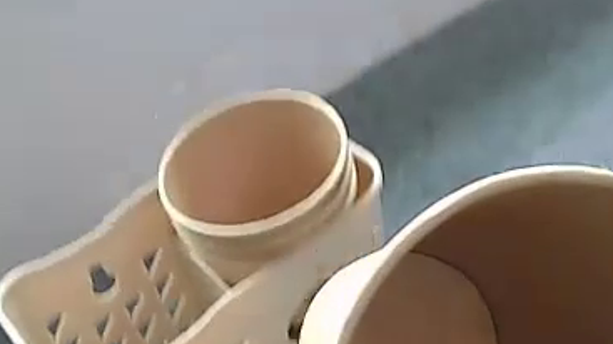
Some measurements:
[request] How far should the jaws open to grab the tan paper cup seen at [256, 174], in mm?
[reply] 75 mm
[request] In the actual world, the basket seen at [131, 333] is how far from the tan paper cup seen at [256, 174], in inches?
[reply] 3.6 in
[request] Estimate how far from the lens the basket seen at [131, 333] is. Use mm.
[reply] 336 mm
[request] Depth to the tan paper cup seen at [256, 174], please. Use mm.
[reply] 327 mm
